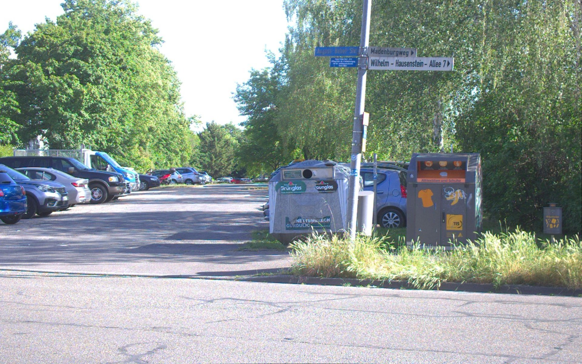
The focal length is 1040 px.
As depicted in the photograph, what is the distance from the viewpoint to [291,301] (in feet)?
42.4

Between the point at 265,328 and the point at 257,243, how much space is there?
33.9 ft

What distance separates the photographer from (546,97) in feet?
62.4

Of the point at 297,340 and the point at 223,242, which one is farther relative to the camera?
the point at 223,242

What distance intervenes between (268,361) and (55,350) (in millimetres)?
1911

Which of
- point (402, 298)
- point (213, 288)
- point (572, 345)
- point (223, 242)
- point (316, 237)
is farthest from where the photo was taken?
point (223, 242)

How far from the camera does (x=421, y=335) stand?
1005 centimetres

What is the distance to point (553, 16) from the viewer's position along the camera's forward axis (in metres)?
18.4

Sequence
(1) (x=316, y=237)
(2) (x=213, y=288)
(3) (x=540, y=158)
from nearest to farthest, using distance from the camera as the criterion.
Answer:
(2) (x=213, y=288) → (1) (x=316, y=237) → (3) (x=540, y=158)

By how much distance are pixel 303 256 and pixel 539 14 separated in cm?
663

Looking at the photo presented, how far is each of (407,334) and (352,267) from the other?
5.34 m

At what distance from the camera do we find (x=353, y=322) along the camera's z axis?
10.9 meters

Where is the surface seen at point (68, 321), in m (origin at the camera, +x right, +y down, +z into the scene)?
(-2.27, 1.46, 10.73)

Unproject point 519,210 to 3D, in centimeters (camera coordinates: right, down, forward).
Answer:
(508, 70, 2288)

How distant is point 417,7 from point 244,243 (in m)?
7.20

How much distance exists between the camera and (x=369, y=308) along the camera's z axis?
12298 mm

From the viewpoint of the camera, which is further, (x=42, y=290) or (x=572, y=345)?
(x=42, y=290)

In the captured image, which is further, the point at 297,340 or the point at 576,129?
the point at 576,129

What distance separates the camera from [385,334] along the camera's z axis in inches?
394

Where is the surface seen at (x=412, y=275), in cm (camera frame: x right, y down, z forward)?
(179, 140, 1508)

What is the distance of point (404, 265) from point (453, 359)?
712cm

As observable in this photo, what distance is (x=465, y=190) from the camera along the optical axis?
18203 millimetres

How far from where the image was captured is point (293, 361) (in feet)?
27.7
